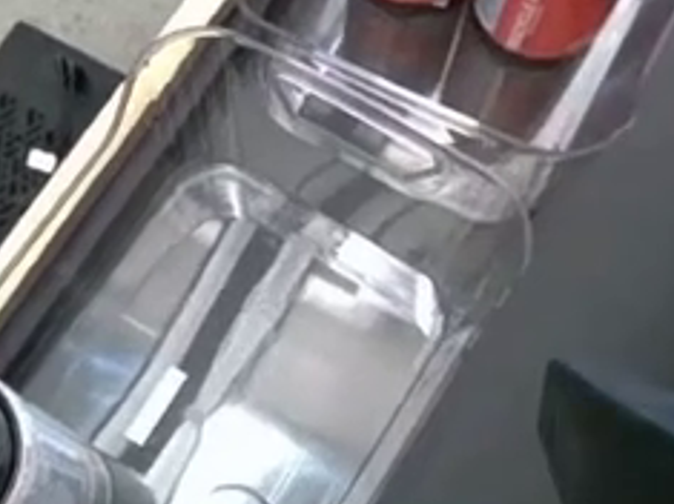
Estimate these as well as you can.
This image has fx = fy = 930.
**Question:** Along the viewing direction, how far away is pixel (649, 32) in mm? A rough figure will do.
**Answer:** About 502 mm.

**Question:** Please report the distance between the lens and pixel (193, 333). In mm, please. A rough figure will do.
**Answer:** 435 mm from the camera.

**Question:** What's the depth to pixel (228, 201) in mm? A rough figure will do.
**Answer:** Estimated at 458 mm.

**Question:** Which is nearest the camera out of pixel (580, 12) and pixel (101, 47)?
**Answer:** The closer one is pixel (580, 12).

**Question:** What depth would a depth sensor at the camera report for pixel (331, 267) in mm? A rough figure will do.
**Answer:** Maybe 450 mm.

